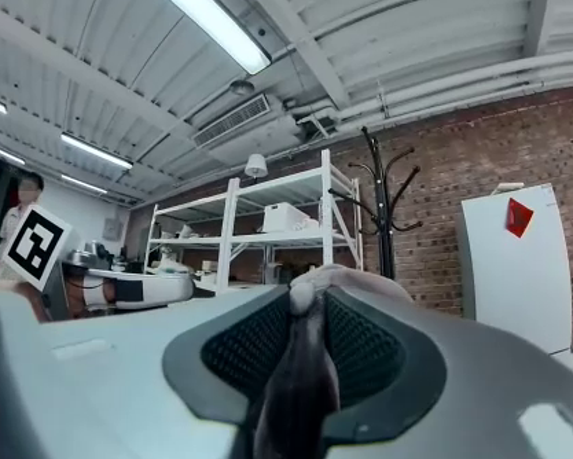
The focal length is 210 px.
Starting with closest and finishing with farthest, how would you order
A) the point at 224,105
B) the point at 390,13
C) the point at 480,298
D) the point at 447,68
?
the point at 480,298 < the point at 390,13 < the point at 447,68 < the point at 224,105

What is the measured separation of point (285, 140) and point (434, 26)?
1.77 meters

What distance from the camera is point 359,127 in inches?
64.95

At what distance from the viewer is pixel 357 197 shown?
171.6 centimetres

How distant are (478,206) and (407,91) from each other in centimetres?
105.0

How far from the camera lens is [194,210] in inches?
102.88

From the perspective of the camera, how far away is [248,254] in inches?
96.52

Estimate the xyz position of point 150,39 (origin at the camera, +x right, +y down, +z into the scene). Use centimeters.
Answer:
(-123.5, -152.8, 115.2)

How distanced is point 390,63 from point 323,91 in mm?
703

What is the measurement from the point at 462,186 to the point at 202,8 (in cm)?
213.9

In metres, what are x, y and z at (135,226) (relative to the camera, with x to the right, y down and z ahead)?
(-4.613, 0.066, 5.765)

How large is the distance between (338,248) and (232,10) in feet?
6.89

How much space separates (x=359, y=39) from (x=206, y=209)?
7.857 ft

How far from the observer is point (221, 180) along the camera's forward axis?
10.591ft

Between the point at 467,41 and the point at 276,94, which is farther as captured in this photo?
the point at 276,94

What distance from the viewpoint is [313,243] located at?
1.87 meters

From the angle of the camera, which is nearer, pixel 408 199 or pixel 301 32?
pixel 301 32

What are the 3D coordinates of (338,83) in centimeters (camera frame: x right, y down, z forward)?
(46.7, -133.3, 155.8)

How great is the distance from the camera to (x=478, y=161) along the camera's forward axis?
3.846ft

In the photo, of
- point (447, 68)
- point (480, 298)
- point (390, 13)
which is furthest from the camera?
point (447, 68)

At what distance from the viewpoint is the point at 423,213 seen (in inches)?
56.59

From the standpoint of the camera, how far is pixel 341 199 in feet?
6.13

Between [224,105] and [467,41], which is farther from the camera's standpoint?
[224,105]
